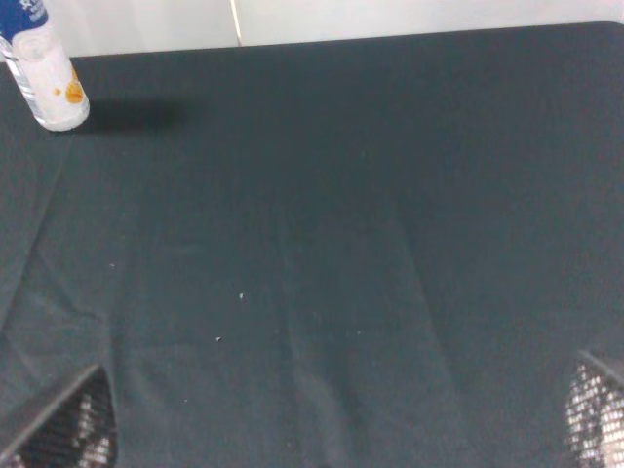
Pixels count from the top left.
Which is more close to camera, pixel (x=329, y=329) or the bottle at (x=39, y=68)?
pixel (x=329, y=329)

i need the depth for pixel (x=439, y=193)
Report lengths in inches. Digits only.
20.2

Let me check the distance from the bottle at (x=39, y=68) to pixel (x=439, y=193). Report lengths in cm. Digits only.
36.5

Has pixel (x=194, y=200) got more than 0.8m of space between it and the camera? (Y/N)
N.

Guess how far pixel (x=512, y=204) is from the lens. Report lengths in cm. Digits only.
50.1

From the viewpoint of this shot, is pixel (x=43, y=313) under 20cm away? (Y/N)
N.

